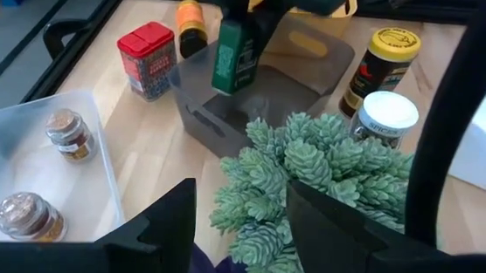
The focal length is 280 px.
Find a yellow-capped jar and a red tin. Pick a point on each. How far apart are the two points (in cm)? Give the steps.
Yellow-capped jar: pixel (381, 67), depth ≈ 31.0 cm
Red tin: pixel (148, 58), depth ≈ 35.6 cm
Difference in the image plane ≈ 26.8 cm
Depth difference = 35.6 − 31.0 = 4.6 cm
Distance = √(difference in the image plane² + depth difference²) = √(26.8² + 4.6²) = 27.2 cm
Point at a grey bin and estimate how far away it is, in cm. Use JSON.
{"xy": [277, 94], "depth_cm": 40.7}
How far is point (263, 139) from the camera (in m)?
0.209
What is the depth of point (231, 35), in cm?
29.1
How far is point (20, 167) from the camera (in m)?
0.342
